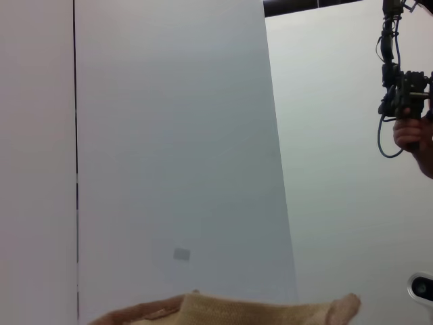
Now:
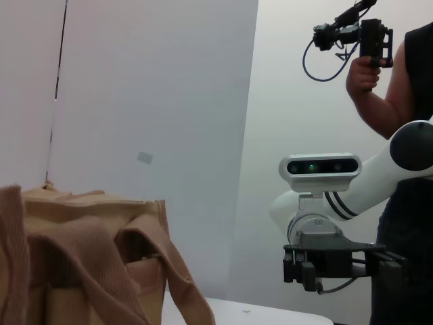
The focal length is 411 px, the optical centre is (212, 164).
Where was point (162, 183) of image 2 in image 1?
[207, 280]
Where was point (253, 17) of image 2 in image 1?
[268, 82]
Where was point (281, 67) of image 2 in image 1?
[303, 129]
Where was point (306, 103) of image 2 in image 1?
[340, 159]
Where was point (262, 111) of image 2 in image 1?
[295, 177]
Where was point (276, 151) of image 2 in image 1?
[320, 216]
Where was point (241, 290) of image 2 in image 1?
out of view
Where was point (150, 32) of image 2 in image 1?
[165, 120]
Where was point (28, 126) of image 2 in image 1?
[50, 246]
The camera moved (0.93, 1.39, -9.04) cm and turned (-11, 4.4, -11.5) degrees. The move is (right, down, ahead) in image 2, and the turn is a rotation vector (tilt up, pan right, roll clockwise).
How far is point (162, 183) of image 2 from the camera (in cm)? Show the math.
Match in image 1: (207, 280)
Lens distortion: small
Corrected for the turn = (207, 280) rotated by (11, -4.4, 11.5) degrees = (161, 193)
Shift in y = 193 - 183 = 10 px
Pixels from centre = 193 - 164 = 29 px
Depth = (focal length × move down - pixels from centre × move ahead) / shift = (411 × 1.39 - 29 × (-9.04)) / 10 = (571.29 - (-262.16)) / 10 = 833.45 / 10 = 83.3 cm
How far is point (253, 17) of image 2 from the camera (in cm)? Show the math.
Match in image 1: (268, 82)
Lens distortion: small
Corrected for the turn = (268, 82) rotated by (11, -4.4, 11.5) degrees = (263, 8)
Shift in x = 263 - 253 = 10 px
Pixels from centre = 263 - 212 = 51 px
Depth = (focal length × move right - pixels from centre × move ahead) / shift = (411 × 0.93 - 51 × (-9.04)) / 10 = (382.23 - (-461.04)) / 10 = 843.27 / 10 = 84.3 cm
